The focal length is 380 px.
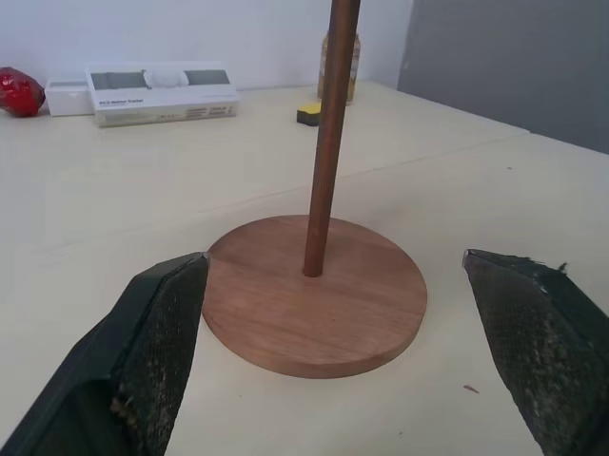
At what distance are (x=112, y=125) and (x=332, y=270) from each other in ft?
1.403

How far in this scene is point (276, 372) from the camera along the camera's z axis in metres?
0.202

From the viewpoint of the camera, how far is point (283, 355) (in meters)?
0.199

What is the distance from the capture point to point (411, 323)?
0.741 ft

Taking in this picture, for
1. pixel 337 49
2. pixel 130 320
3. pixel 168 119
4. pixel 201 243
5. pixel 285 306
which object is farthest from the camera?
pixel 168 119

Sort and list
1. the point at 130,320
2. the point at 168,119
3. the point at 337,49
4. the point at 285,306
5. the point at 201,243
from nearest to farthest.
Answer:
the point at 130,320, the point at 337,49, the point at 285,306, the point at 201,243, the point at 168,119

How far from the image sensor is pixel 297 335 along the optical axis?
0.691 feet

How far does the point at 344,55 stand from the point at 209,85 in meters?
0.462

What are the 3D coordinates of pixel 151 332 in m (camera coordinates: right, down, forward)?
(-0.027, 0.018, 0.067)

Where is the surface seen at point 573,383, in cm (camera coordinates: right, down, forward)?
(4.5, 2.6, 6.2)

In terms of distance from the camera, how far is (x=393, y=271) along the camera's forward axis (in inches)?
10.52

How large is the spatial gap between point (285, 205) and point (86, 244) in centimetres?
16.9

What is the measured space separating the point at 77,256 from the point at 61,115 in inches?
15.18

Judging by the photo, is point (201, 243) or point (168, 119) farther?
point (168, 119)

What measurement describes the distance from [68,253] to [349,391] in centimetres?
22.1

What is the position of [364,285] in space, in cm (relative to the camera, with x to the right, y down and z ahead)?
(4.0, 3.7, 25.1)

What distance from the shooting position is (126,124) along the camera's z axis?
53.2 cm

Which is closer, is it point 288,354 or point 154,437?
point 154,437

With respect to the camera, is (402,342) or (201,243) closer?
(402,342)

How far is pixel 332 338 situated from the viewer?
0.211 m

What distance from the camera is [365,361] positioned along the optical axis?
20.2 cm

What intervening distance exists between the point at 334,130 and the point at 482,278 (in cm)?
12.5

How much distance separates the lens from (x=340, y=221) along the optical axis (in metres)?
0.316
